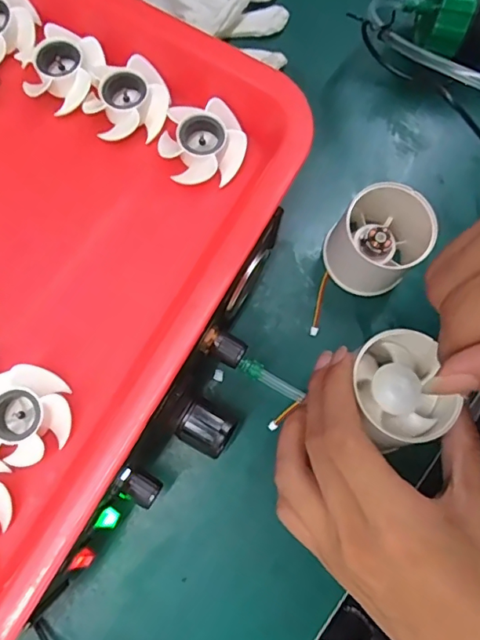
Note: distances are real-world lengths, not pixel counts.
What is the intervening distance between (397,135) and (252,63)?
143mm

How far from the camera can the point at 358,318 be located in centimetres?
32.3

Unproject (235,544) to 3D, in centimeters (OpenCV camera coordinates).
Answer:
(-0.3, 13.1, 29.4)

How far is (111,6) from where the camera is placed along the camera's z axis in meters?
0.262

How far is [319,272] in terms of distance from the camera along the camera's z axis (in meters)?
0.326

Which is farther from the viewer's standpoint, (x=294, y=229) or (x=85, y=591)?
(x=294, y=229)

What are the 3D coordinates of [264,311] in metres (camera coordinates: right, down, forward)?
(0.016, -0.005, 0.321)

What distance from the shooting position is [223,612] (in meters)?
0.288

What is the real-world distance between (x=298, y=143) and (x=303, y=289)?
0.102 m

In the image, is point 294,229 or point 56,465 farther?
point 294,229

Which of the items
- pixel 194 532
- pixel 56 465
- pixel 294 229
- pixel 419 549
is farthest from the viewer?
pixel 294 229

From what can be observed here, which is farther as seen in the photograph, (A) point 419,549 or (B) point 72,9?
(B) point 72,9

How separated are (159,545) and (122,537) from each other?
0.022 metres

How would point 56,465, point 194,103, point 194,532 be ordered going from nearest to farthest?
point 56,465
point 194,103
point 194,532

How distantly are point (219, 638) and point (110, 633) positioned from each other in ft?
0.201

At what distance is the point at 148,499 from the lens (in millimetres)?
260

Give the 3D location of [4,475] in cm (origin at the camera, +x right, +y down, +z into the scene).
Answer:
(-10.9, 7.2, 23.3)

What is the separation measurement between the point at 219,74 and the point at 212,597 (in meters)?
0.284

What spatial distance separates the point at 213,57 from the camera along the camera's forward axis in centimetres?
24.9

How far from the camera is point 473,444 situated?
229 mm

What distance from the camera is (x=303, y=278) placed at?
326 millimetres

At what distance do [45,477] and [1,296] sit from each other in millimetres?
92

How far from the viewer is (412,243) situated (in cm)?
31.6
